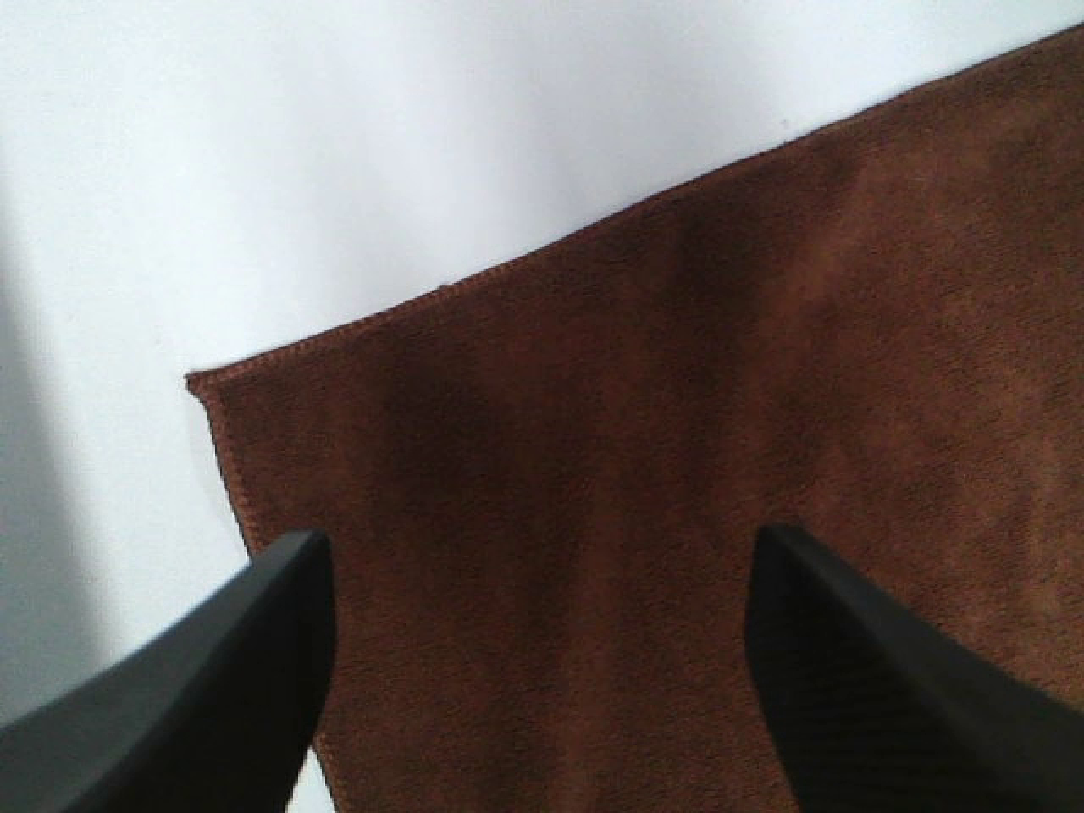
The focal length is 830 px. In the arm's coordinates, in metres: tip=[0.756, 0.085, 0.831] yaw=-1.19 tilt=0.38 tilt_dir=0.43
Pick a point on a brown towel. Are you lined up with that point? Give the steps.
Brown towel: at (825, 337)
Going straight down, the gripper lands at: (538, 494)
Offset right in the picture ≈ 0.076 m
Offset up in the picture ≈ 0.043 m
Picture right, in the arm's axes = (cos(yaw), sin(yaw)) = (cos(-1.19), sin(-1.19)) = (0.372, -0.928)
Picture up, in the arm's axes = (-sin(yaw), cos(yaw)) = (0.928, 0.372)
Move = offset right × picture right + offset up × picture up = 0.076 × (0.372, -0.928) + 0.043 × (0.928, 0.372) = (0.068, -0.055) m
Goal = tip + move = (0.756, 0.085) + (0.068, -0.055) = (0.824, 0.030) m
Distance to move = √(0.068² + (-0.055)²) = 0.087 m
Lined up (within 0.02 m)? 0.087 ≥ 0.02, so no
